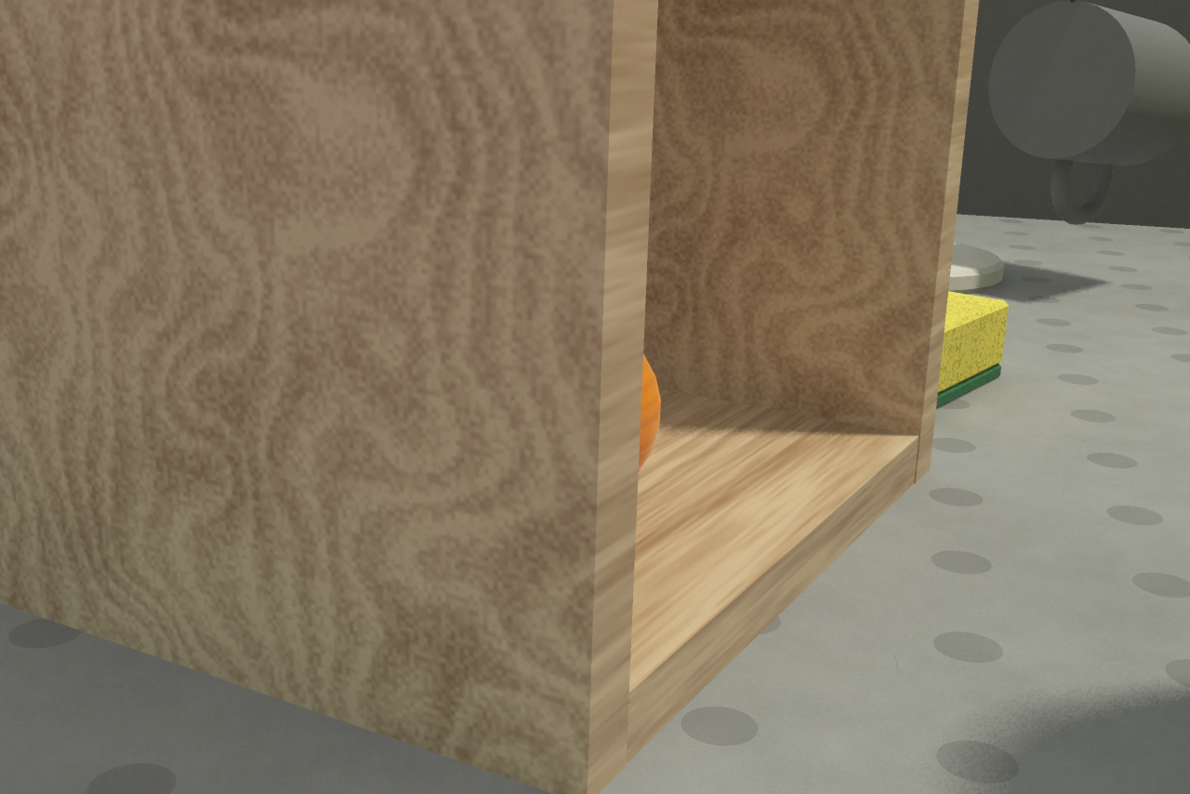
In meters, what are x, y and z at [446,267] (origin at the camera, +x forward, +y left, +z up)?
(0.280, 0.030, 0.026)

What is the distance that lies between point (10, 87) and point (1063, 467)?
14.95 inches

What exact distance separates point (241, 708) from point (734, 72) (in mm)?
284

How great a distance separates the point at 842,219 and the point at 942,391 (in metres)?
0.13

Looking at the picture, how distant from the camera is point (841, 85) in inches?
18.73

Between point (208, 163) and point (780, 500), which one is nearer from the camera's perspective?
point (208, 163)

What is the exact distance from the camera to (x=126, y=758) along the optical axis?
0.31 metres

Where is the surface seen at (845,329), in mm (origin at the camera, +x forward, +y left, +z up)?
(496, -90, 24)

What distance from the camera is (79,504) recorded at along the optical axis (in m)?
0.35

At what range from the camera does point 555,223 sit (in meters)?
0.27

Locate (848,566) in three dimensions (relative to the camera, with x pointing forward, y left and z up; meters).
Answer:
(0.423, -0.077, -0.052)

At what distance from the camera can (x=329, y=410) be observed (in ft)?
1.00

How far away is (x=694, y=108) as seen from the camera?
1.654ft

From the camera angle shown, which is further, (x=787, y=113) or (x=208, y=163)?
(x=787, y=113)

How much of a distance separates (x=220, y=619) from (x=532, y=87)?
0.518 feet

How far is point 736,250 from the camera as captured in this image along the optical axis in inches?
20.05

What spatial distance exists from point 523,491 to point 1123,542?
24.9 cm

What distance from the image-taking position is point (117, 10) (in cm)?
30.8

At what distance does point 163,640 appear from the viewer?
13.81 inches

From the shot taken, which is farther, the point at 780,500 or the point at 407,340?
the point at 780,500

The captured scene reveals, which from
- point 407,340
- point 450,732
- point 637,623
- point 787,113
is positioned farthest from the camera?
point 787,113

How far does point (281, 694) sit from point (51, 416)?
0.304ft

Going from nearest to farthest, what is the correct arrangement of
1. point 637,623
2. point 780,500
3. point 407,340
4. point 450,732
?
point 407,340 → point 450,732 → point 637,623 → point 780,500
